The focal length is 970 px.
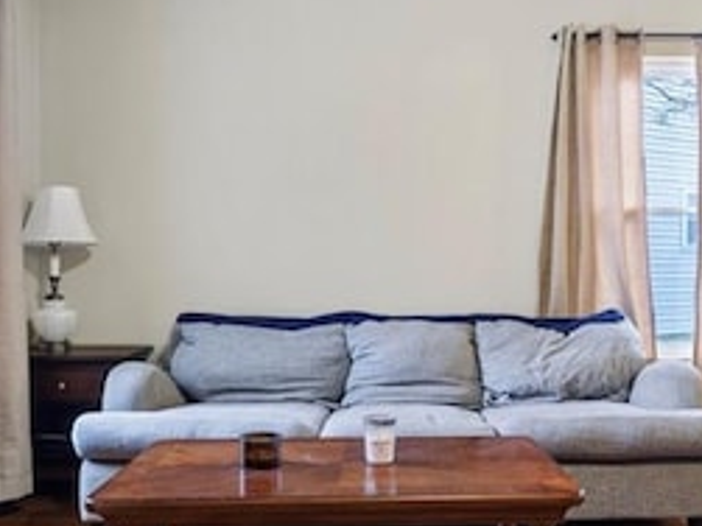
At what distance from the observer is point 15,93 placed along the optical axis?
14.1 feet

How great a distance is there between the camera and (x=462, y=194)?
4.63 meters

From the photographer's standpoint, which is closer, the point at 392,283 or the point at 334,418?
the point at 334,418

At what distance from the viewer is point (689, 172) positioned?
4.63 m

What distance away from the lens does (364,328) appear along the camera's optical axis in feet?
14.2

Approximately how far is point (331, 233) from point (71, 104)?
138 cm

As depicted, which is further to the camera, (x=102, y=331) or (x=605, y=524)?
(x=102, y=331)

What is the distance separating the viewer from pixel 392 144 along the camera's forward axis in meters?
4.65

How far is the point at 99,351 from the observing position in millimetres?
4310

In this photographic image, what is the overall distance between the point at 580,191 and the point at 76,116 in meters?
2.42

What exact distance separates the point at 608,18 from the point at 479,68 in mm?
672

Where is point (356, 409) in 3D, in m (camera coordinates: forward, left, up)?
(3.84, -0.03, -0.59)

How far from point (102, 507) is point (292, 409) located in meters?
1.51

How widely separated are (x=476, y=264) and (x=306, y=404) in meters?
1.18

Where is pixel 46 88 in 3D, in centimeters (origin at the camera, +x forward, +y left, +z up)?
(472, 145, 83)

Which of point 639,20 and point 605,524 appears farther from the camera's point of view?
point 639,20

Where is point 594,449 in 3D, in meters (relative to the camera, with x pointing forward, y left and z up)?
(3.42, -0.88, -0.67)

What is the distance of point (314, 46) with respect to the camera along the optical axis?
467 cm

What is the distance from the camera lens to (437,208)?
464 centimetres

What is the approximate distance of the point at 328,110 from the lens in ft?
15.3

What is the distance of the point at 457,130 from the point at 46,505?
2.50 m
